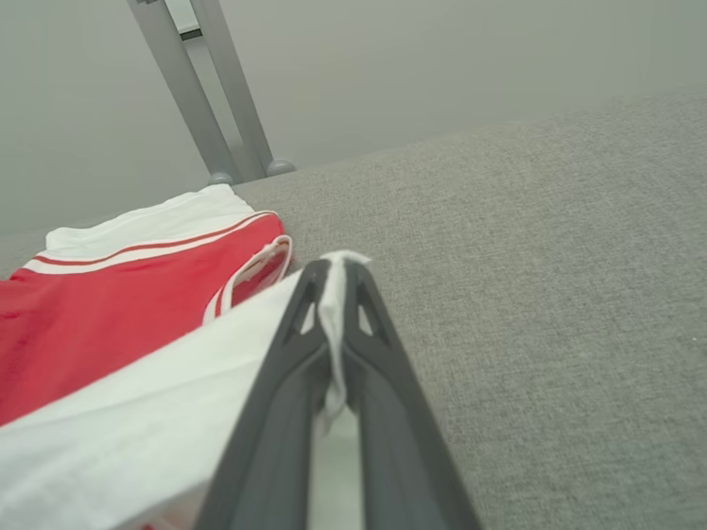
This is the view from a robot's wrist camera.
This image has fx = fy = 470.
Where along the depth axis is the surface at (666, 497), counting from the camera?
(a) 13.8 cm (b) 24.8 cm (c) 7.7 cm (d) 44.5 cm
(a) 13.8 cm
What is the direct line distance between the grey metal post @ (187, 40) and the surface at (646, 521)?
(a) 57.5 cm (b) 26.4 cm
(a) 57.5 cm
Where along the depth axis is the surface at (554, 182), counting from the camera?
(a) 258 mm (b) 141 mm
(a) 258 mm
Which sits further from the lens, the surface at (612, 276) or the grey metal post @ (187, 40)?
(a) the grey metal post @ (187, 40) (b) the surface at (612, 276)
(a) the grey metal post @ (187, 40)
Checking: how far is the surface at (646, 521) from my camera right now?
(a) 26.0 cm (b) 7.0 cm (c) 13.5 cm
(c) 13.5 cm
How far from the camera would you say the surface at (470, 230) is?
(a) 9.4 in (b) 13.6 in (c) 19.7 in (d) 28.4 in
(a) 9.4 in
